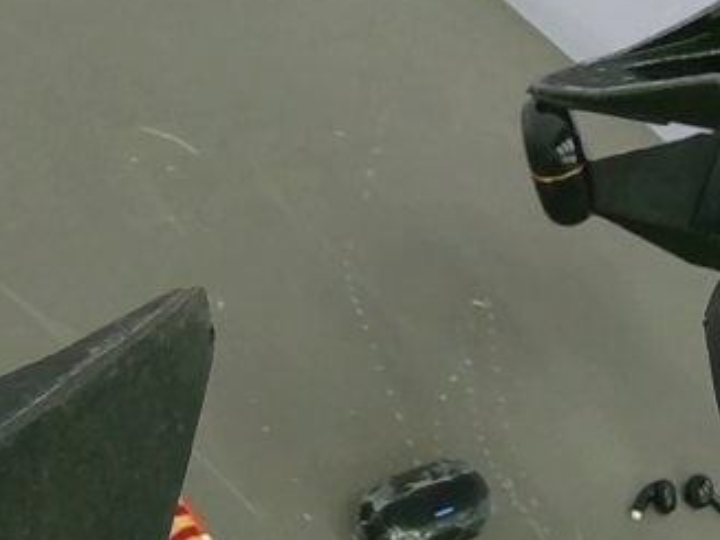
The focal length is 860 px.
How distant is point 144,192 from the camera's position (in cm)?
50.8

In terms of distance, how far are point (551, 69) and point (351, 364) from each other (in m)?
0.435

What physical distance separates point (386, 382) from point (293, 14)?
1.181 feet

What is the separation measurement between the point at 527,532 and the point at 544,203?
0.595 feet

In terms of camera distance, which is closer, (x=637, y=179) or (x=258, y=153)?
(x=637, y=179)

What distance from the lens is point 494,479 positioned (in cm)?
44.8

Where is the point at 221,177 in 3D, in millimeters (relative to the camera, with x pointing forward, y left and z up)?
(537, 84, 58)

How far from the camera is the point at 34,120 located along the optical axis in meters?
0.521

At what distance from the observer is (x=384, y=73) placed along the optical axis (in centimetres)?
68.1

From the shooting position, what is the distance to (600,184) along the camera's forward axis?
34.6 cm

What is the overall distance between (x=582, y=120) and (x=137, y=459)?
67.9cm

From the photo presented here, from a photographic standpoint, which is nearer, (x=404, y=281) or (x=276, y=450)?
(x=276, y=450)

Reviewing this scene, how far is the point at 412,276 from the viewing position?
0.531m

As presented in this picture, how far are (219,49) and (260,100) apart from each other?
2.39 inches

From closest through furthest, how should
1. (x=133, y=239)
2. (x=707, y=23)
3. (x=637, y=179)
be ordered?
(x=707, y=23) → (x=637, y=179) → (x=133, y=239)

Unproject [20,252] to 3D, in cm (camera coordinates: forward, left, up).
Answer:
(45.3, 17.0, 1.0)

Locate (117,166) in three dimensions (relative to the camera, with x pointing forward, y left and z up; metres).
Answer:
(0.515, 0.140, 0.061)

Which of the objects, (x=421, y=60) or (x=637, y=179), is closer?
(x=637, y=179)

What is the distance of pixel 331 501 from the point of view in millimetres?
412

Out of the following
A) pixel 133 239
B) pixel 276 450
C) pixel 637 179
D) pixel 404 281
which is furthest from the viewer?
pixel 404 281

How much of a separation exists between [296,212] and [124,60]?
0.166 m

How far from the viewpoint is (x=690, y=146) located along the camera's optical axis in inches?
13.74

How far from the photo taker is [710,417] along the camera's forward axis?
530 millimetres
